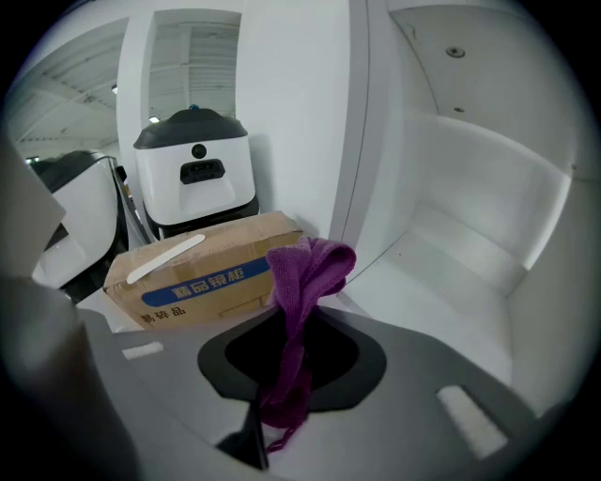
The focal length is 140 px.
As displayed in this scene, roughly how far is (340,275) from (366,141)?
9.3cm

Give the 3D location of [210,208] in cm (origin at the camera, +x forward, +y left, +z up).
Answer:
(51.7, 35.5, 11.2)

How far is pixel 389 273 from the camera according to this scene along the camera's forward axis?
0.159 meters

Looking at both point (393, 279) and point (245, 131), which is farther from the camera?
point (245, 131)

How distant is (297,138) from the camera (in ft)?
1.544

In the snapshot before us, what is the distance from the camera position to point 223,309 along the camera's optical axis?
40.0 centimetres

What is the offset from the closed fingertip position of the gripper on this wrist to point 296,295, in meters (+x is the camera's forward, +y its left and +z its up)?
(-0.014, -0.006, 0.012)

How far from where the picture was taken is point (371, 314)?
0.387 ft

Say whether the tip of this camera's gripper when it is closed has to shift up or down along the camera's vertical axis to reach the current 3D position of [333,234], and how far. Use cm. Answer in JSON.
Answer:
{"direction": "up", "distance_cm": 5.4}

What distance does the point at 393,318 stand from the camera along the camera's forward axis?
0.112 metres

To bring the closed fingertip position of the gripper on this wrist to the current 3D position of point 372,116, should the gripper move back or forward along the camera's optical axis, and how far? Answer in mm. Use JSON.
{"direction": "back", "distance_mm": 42}

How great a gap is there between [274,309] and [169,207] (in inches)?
23.10

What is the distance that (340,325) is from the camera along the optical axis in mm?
70

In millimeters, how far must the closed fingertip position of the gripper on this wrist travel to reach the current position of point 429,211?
290

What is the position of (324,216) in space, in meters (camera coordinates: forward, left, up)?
(0.489, -0.091, 0.067)

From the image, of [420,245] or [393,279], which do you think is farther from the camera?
[420,245]

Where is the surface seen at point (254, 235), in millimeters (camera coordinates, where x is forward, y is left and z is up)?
(397, 125, 1)

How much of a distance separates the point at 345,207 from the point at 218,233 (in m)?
0.393

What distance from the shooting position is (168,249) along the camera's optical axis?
0.307 meters

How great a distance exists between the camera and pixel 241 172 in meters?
0.565

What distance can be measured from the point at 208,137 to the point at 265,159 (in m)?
0.356

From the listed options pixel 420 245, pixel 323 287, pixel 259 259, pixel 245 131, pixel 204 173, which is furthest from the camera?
pixel 245 131

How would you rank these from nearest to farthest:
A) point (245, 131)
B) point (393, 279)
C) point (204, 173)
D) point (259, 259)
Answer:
point (393, 279) < point (259, 259) < point (204, 173) < point (245, 131)

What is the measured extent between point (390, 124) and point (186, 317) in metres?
0.580

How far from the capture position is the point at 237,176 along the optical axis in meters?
0.550

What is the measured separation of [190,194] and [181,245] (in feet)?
0.782

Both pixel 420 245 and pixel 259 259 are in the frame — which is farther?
pixel 259 259
